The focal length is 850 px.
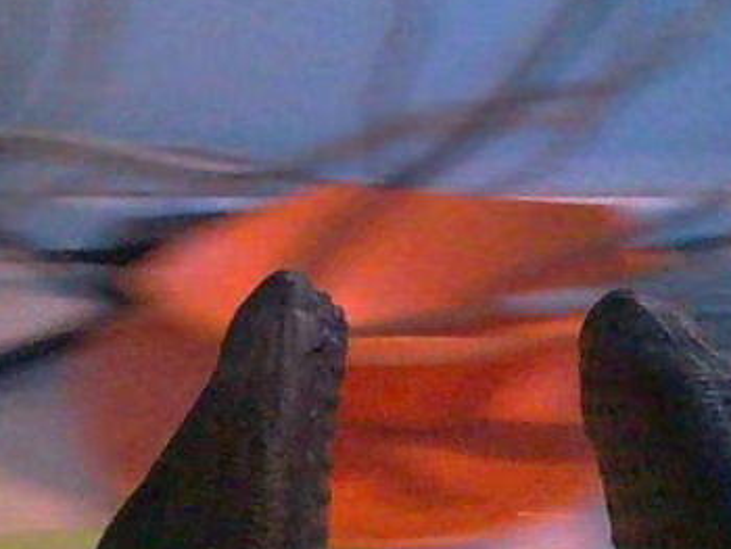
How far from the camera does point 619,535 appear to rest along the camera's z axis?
0.295ft

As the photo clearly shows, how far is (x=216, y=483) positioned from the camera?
66mm

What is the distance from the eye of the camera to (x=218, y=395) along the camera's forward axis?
75 mm

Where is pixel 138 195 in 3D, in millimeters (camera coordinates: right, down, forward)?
(-137, -47, 513)

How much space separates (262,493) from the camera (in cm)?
6.5

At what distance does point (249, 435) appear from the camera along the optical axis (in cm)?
7.0

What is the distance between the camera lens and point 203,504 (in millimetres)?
65

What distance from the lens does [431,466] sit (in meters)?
0.294

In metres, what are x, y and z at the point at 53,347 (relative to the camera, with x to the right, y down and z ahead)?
(-0.146, 0.035, 0.395)

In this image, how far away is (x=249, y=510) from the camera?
0.063 meters

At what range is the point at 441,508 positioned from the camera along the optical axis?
0.268 m
